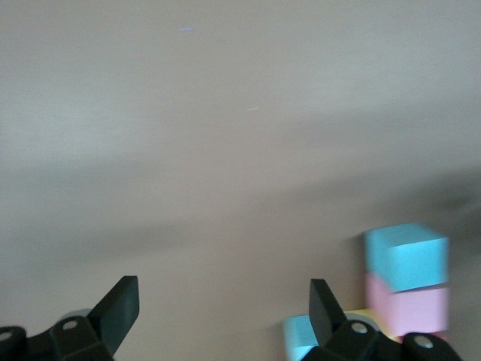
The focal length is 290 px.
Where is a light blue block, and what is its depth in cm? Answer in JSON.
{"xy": [406, 253], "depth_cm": 33.8}
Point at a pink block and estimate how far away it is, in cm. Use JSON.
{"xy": [418, 310], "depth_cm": 35.4}
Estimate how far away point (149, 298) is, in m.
0.39
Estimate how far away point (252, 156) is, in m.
0.36
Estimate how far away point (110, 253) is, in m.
0.38
